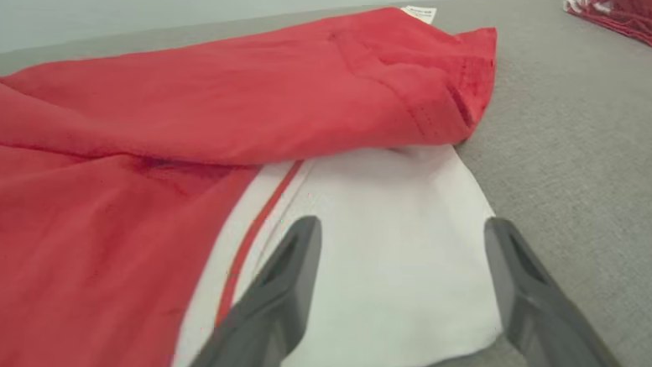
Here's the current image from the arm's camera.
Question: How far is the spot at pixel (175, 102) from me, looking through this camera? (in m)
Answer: 0.210 meters

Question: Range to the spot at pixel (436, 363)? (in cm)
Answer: 13.3 centimeters

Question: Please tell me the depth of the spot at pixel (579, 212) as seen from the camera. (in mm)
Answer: 188 millimeters

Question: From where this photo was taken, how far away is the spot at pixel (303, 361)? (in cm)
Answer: 13.1 centimeters

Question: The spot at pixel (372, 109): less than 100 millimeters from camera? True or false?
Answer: false

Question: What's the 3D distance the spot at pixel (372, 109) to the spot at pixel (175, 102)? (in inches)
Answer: 3.8 inches

